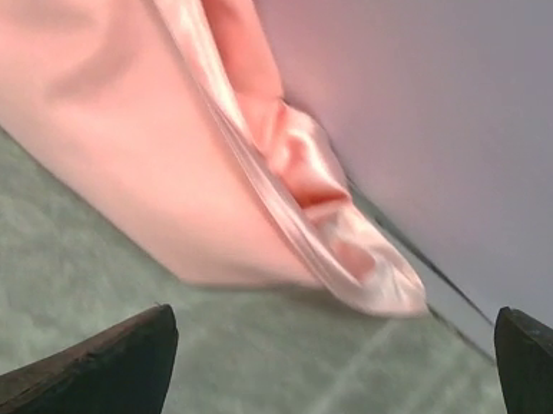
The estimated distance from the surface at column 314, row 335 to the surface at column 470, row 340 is 11.4cm.
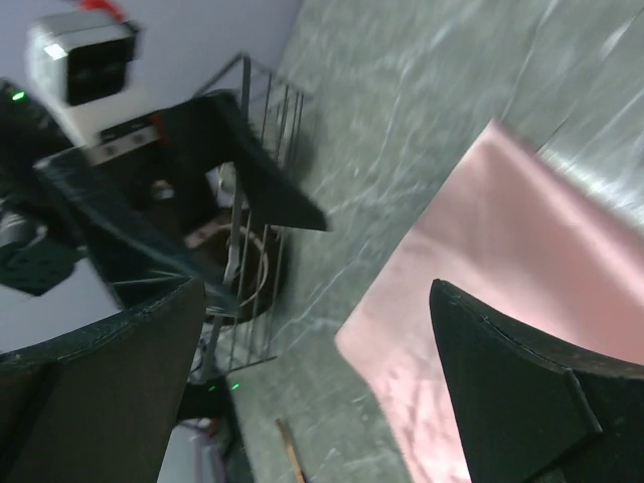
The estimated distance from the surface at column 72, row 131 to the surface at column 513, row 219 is 29.3cm.
